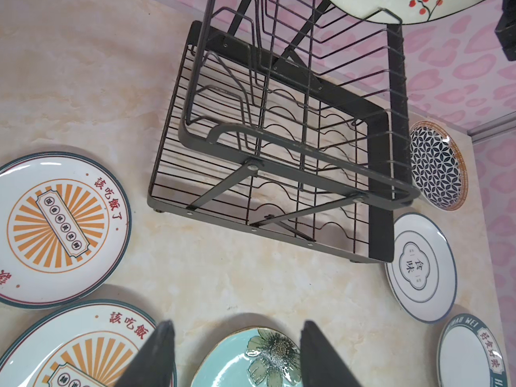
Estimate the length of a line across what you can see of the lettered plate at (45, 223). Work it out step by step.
Physical span ≈ 17.8 cm
Opposite edges: (36, 154), (53, 306)
Span in the image = sqrt((53 - 36)^2 + (306 - 154)^2) = 153 px
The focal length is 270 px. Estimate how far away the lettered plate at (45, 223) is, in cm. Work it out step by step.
Distance from the camera = focal length * physical span / span in the image = 270 * 17.8 / 153 = 31.4 cm
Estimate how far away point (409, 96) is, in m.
0.68
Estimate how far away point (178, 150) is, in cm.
42.9
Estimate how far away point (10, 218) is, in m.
0.32
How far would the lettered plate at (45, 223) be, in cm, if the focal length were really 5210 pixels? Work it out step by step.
Distance from the camera = focal length * physical span / span in the image = 5210 * 17.8 / 153 = 606.1 cm
